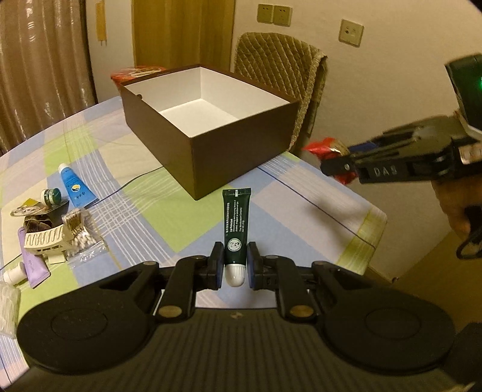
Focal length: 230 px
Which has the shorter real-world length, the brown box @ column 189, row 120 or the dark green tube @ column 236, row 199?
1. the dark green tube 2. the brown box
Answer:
1
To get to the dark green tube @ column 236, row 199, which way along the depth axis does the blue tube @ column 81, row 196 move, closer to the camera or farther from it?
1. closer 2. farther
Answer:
1
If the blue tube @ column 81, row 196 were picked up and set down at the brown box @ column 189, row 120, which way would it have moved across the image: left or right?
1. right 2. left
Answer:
1
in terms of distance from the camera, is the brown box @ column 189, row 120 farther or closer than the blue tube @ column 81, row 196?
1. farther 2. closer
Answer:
1
